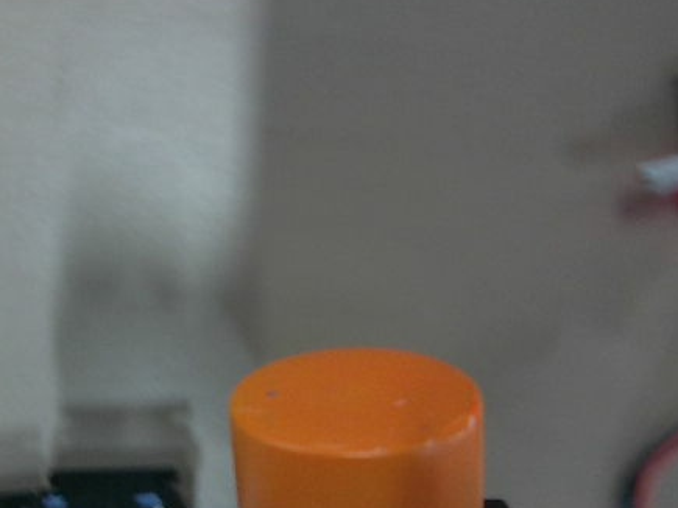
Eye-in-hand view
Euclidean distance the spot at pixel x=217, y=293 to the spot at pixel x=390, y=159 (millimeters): 51
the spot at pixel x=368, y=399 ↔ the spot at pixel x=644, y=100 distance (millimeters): 97
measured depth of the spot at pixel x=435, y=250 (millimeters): 173
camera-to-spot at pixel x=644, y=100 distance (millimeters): 167
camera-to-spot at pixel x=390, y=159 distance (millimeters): 166
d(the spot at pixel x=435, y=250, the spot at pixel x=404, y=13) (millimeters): 53
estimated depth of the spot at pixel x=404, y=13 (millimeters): 157
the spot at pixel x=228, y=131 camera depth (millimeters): 161
